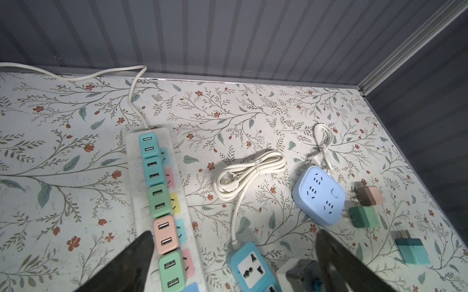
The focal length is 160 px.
Q1. Working right-to-left across the frame, which of the long white power strip at (x=182, y=191) and the light-blue cube socket at (x=319, y=195) gets handled last, the light-blue cube socket at (x=319, y=195) or the long white power strip at (x=182, y=191)?
A1. the long white power strip

Q2. If I exchange the positions of the light-blue cube socket at (x=319, y=195) and the long white power strip at (x=182, y=191), which way does the long white power strip at (x=182, y=191) travel in this photo, right or left?
A2. right

